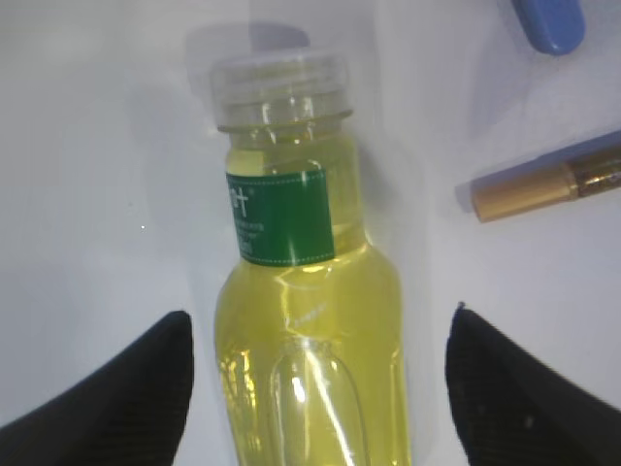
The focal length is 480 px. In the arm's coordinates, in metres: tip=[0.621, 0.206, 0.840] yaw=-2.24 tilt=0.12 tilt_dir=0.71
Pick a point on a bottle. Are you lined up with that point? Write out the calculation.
Bottle: at (306, 321)
Spot straight below the gripper: (325, 314)
Gap right in the image ≈ -0.005 m
Gap up in the image ≈ -0.002 m
Image right, in the arm's axes = (cos(yaw), sin(yaw)) = (cos(-2.24), sin(-2.24)) = (-0.620, -0.784)
Image up, in the arm's axes = (-sin(yaw), cos(yaw)) = (0.784, -0.620)
Move = gap right × image right + gap up × image up = -0.005 × (-0.620, -0.784) + (-0.002) × (0.784, -0.620) = (0.002, 0.005) m
Goal = tip + move = (0.621, 0.206) + (0.002, 0.005) = (0.623, 0.211) m
Distance to move = √(0.002² + 0.005²) = 0.005 m
Lined up (within 0.02 m)? 0.005 < 0.02, so yes
